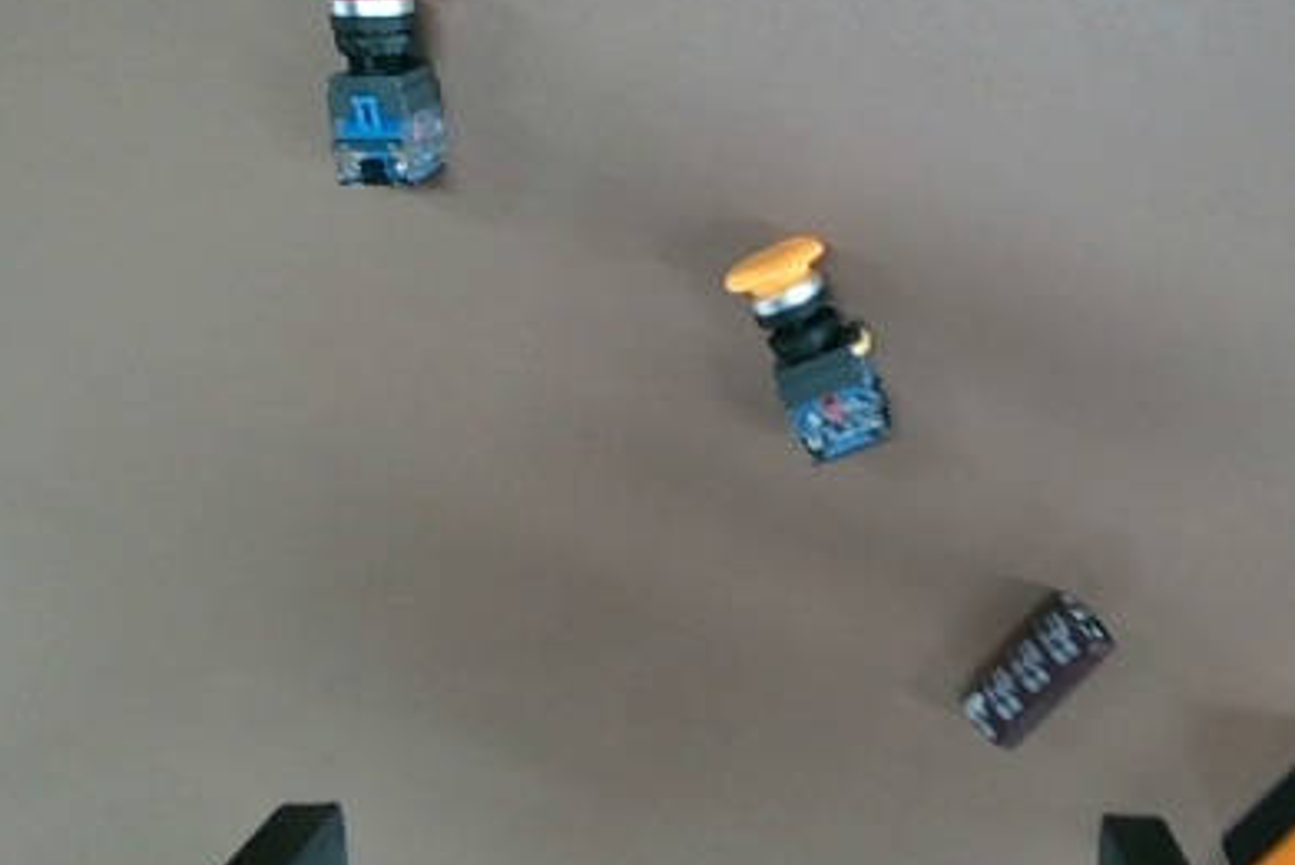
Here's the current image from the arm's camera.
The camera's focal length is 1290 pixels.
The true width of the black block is 1.3 in.
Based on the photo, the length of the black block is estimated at 2.6 in.
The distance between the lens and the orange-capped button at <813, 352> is 18.8 in.
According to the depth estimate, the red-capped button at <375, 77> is 17.8 in from the camera.
